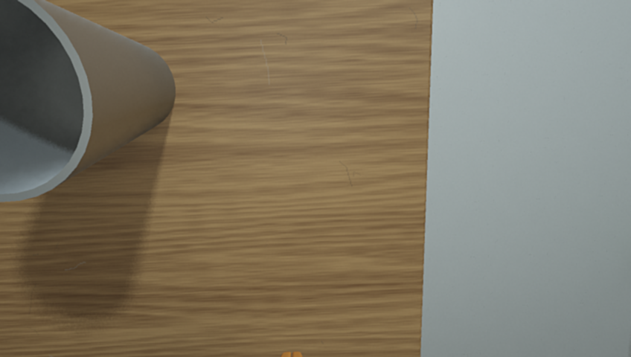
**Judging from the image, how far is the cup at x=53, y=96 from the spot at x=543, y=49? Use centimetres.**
About 117.4 centimetres, straight-line.

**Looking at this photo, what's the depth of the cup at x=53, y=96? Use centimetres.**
19.7 centimetres.

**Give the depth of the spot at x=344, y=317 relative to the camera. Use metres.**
The camera is 0.273 metres from the spot at x=344, y=317.

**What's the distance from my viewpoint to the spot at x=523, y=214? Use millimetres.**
That's 1145 millimetres.

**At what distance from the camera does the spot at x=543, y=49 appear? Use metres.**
I'd say 1.014 metres.

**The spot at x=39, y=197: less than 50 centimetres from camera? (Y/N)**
Y

